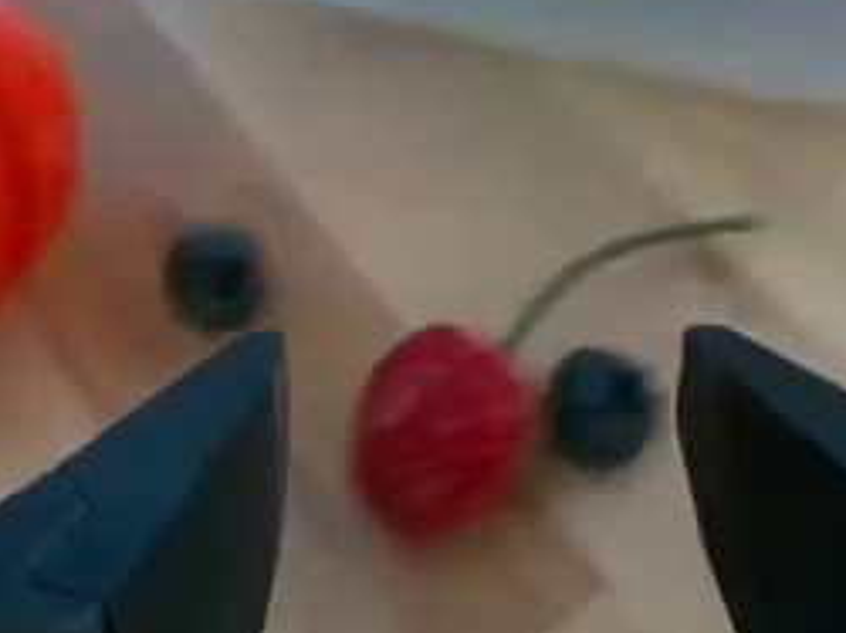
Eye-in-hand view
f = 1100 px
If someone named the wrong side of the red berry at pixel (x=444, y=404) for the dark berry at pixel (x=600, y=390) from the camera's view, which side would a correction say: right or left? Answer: right
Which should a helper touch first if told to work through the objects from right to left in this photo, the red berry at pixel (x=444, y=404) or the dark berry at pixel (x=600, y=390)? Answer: the dark berry
